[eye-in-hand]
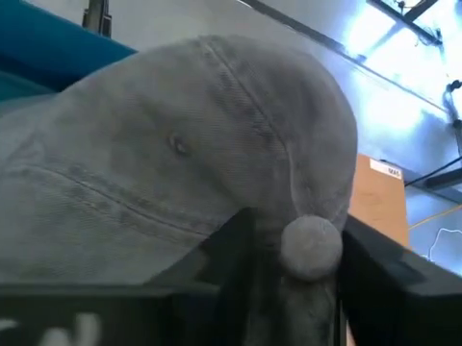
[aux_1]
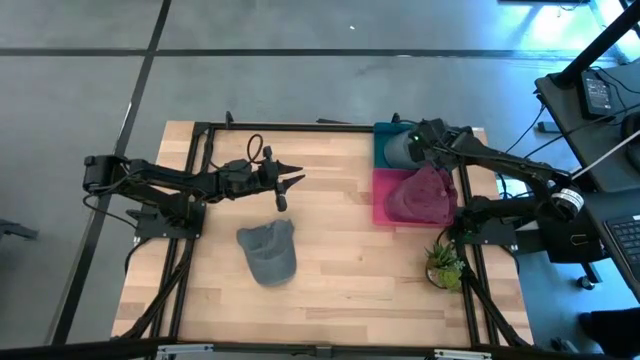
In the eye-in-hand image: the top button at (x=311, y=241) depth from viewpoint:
0.08 m
